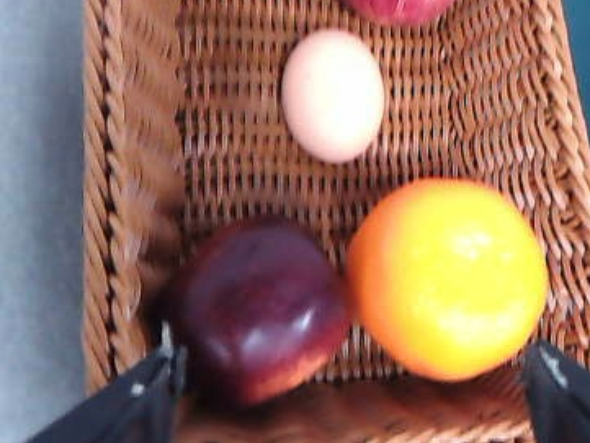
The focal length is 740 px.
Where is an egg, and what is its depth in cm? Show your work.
Position in the image: (330, 77)
Edge pixels: (332, 30), (332, 162)
Size in pixels = 162 - 30 = 132 px
Actual size ~ 5.6 cm
Depth = focal length * actual size / size in pixels = 740 * 5.6 / 132 = 31.4 cm
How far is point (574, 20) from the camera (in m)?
0.41
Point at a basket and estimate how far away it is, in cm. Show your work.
Position in the image: (193, 154)
Edge pixels: (85, 93), (576, 93)
Size in pixels = 576 - 85 = 491 px
Actual size ~ 19.5 cm
Depth = focal length * actual size / size in pixels = 740 * 19.5 / 491 = 29.4 cm
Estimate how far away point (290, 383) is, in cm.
25.5
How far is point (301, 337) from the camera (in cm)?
24.9
